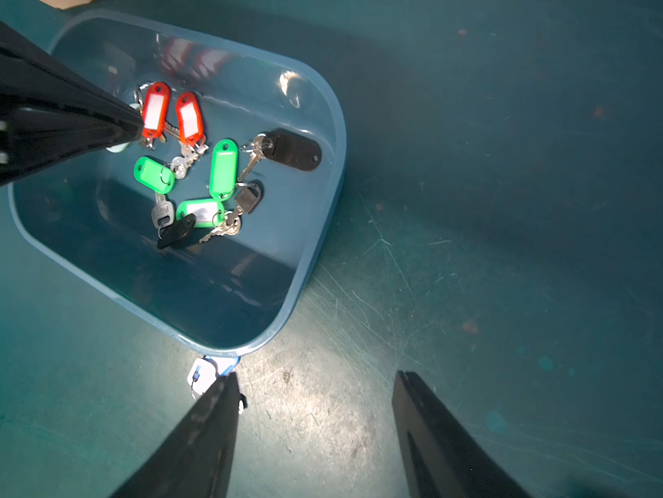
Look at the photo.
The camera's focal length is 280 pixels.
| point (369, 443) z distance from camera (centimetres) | 20 |
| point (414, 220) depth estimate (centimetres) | 20 |
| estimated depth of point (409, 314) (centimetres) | 20 |
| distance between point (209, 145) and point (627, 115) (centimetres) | 29 |
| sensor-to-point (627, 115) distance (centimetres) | 18 |
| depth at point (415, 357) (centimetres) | 20 |
